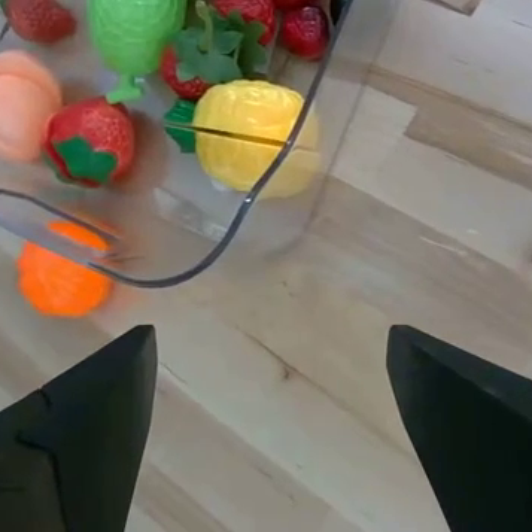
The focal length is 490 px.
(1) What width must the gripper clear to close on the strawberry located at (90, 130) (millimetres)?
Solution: 44 mm.
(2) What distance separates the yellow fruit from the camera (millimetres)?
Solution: 195 mm.
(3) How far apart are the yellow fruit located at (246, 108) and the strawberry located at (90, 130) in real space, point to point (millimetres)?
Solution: 84 mm.
